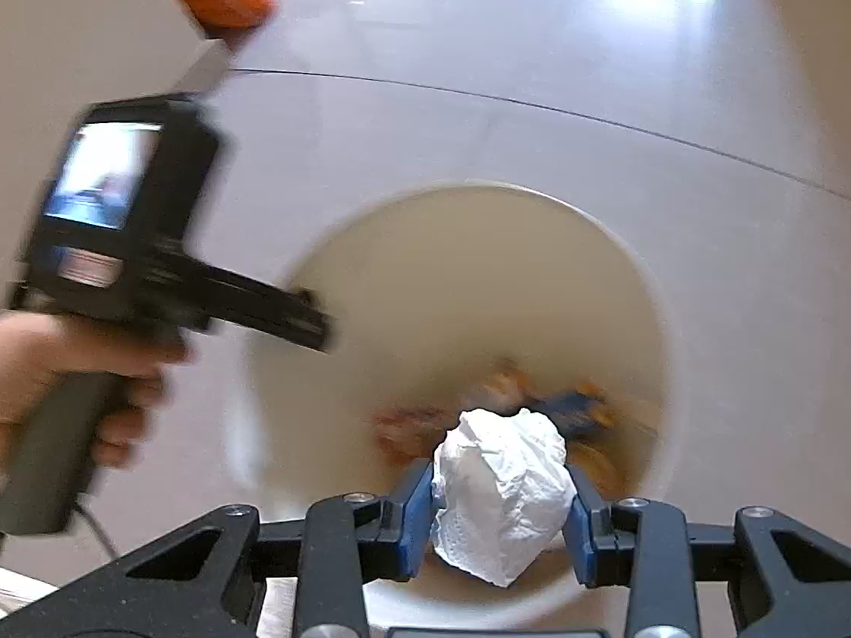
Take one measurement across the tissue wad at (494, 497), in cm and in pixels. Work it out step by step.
Real span ≈ 3.0 cm
Endpoints: (435, 497), (571, 499)
Apparent span = sqrt((571 - 435)^2 + (499 - 497)^2) = 136 px
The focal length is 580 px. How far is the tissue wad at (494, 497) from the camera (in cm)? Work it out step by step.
Depth = focal length * real span / apparent span = 580 * 3.0 / 136 = 12.8 cm
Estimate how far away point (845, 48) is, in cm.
57.4
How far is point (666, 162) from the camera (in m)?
0.564
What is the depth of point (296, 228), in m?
0.649
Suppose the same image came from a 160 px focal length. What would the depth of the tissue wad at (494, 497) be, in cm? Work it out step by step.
Depth = focal length * real span / apparent span = 160 * 3.0 / 136 = 3.5 cm
